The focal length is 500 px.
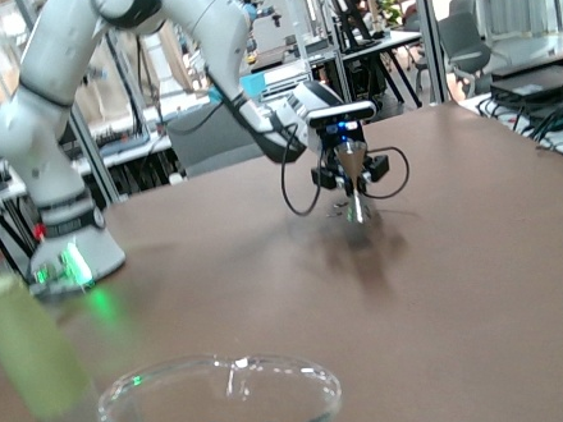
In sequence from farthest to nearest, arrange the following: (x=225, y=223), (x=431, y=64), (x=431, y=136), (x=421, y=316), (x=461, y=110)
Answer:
(x=431, y=64) > (x=461, y=110) > (x=431, y=136) > (x=225, y=223) > (x=421, y=316)

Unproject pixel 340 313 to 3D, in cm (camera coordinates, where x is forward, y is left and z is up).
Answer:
(68.4, -8.3, -14.4)

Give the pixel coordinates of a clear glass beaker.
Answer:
(220, 406)

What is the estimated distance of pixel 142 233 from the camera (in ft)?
4.29

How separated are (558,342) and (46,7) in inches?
38.12

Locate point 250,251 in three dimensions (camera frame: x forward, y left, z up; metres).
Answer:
(0.985, 0.062, -0.081)

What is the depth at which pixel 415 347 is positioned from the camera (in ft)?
1.88

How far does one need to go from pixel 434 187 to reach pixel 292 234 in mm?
302

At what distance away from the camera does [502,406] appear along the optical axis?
1.501 ft

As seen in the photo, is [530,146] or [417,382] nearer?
[417,382]

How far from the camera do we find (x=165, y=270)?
102.1 centimetres

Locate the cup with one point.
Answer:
[355, 192]

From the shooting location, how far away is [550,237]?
2.319ft

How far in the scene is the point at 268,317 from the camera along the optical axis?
730 mm

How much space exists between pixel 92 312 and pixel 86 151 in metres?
0.90

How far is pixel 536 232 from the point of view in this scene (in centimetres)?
73.2

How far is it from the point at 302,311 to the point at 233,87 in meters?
0.48

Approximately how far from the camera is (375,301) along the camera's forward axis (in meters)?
0.69

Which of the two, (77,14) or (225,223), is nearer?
(77,14)
